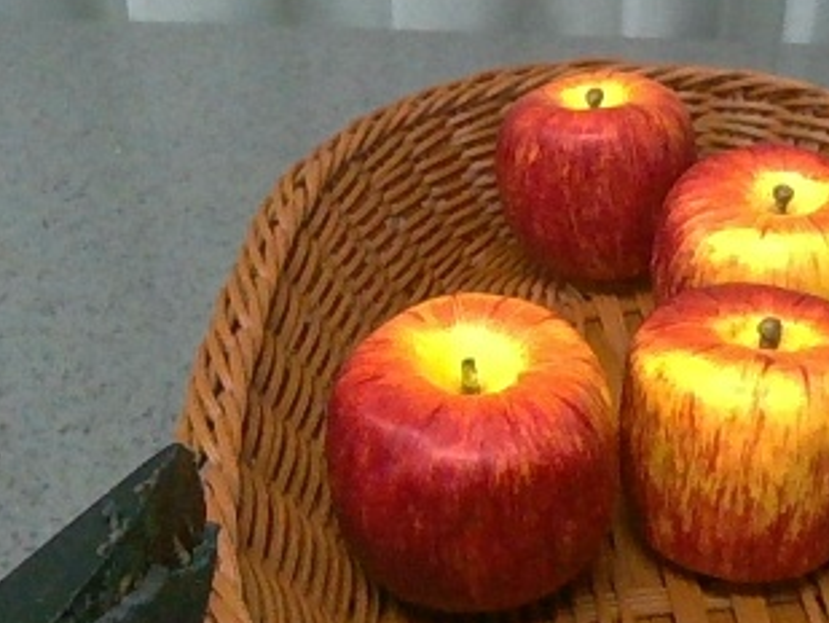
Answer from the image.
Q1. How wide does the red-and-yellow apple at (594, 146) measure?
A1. 0.060 meters.

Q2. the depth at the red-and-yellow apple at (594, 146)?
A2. 0.343 meters.

